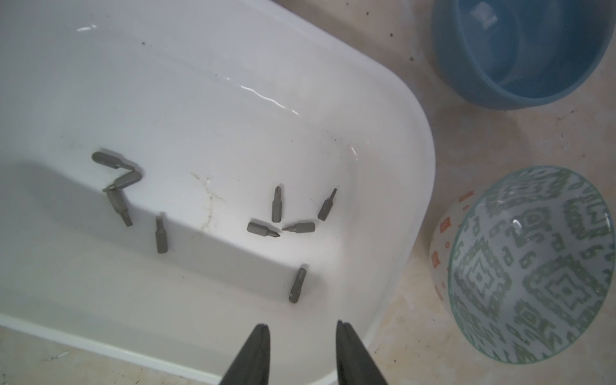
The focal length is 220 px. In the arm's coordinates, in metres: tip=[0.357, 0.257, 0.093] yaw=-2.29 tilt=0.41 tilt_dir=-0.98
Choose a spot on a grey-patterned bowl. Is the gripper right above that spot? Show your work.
Grey-patterned bowl: pixel (531, 261)
Spot straight below the gripper: (300, 264)
Offset right in the picture ≈ 0.183 m
Offset up in the picture ≈ 0.002 m
Picture right, in the arm's axes = (cos(yaw), sin(yaw)) = (cos(-2.29), sin(-2.29)) = (-0.659, -0.752)
Picture up, in the arm's axes = (-sin(yaw), cos(yaw)) = (0.752, -0.659)
Move = offset right * picture right + offset up * picture up = 0.183 * (-0.659, -0.752) + 0.002 * (0.752, -0.659) = (-0.119, -0.139) m
Goal = tip + move = (0.357, 0.257) + (-0.119, -0.139) = (0.238, 0.118) m
Length of the move = sqrt((-0.119)^2 + (-0.139)^2) = 0.183 m
Lined up (within 0.02 m)? 0.183 >= 0.02, so no
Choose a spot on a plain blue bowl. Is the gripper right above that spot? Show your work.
Plain blue bowl: pixel (518, 51)
Spot straight below the gripper: (300, 264)
Offset right in the picture ≈ 0.174 m
Offset up in the picture ≈ 0.158 m
Picture right, in the arm's axes = (cos(yaw), sin(yaw)) = (cos(-2.29), sin(-2.29)) = (-0.659, -0.752)
Picture up, in the arm's axes = (-sin(yaw), cos(yaw)) = (0.752, -0.659)
Move = offset right * picture right + offset up * picture up = 0.174 * (-0.659, -0.752) + 0.158 * (0.752, -0.659) = (0.004, -0.235) m
Goal = tip + move = (0.357, 0.257) + (0.004, -0.235) = (0.361, 0.022) m
Length of the move = sqrt(0.004^2 + (-0.235)^2) = 0.235 m
Lined up (within 0.02 m)? 0.235 >= 0.02, so no
